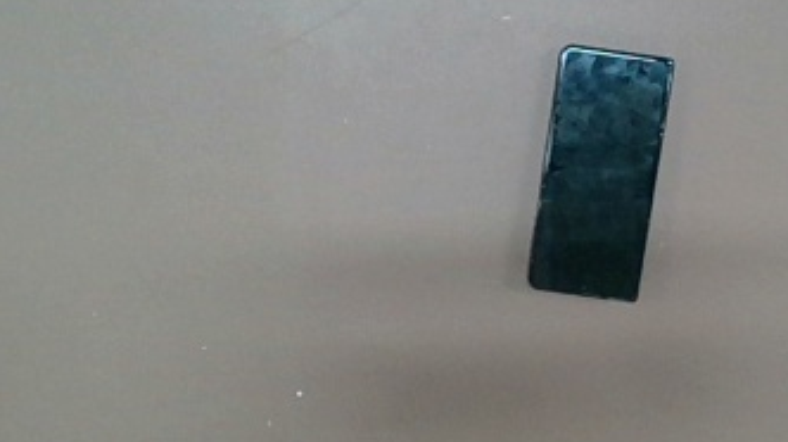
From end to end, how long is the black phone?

Roughly 15.4 cm

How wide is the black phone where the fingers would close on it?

Roughly 7.1 cm

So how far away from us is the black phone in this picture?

Roughly 58.0 cm

